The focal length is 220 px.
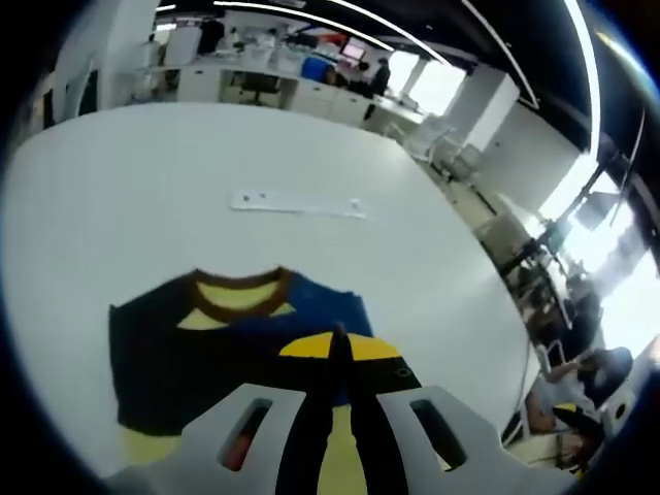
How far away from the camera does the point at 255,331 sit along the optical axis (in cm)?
22.8

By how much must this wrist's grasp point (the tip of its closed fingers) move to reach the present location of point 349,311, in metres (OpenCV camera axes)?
(0.017, 0.048, 0.172)

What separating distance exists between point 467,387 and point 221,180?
60.1cm

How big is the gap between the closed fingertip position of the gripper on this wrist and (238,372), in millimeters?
153

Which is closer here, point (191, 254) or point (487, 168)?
point (191, 254)

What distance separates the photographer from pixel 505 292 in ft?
1.726

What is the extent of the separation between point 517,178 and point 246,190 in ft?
16.612

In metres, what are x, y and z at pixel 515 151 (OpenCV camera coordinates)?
(3.786, -1.951, 3.245)

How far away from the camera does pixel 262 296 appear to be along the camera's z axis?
0.860 feet

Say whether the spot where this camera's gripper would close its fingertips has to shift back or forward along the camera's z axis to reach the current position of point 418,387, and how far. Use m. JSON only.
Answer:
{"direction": "back", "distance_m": 0.062}

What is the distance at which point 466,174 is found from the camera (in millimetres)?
2777

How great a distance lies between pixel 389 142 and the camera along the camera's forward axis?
96.2 cm

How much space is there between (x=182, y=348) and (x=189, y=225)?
7.46 inches

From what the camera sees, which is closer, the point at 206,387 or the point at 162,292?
the point at 206,387

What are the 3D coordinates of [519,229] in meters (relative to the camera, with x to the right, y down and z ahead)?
(1.609, -0.111, 1.459)

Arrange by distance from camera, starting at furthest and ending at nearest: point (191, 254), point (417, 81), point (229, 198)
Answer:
point (417, 81) → point (229, 198) → point (191, 254)

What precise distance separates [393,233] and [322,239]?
0.176 m

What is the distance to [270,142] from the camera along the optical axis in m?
0.536

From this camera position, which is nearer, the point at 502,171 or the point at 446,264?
the point at 446,264

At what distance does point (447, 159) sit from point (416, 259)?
3.366m

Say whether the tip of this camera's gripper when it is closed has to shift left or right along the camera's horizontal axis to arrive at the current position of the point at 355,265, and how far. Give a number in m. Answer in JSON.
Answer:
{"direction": "right", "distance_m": 0.030}

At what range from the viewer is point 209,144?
434mm

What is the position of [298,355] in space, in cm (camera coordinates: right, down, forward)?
(-1.8, 5.0, 8.6)

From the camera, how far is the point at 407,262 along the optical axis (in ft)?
1.393

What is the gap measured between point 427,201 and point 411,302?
0.424 metres

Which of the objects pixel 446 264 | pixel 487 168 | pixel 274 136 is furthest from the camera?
pixel 487 168

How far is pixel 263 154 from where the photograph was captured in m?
0.486
